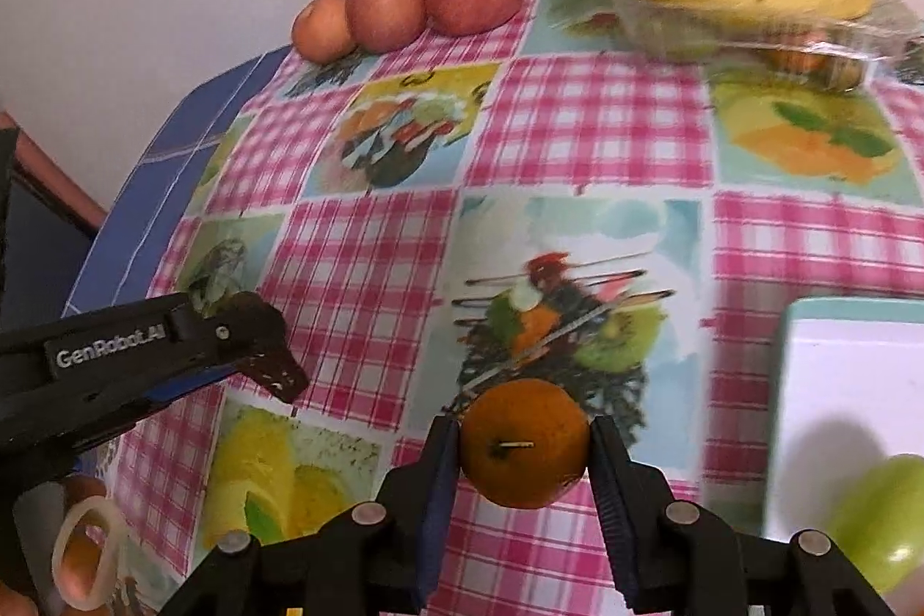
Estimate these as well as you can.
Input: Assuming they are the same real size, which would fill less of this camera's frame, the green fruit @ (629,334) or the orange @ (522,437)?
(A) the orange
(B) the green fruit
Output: B
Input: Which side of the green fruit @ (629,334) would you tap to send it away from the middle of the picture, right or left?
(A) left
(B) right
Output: A
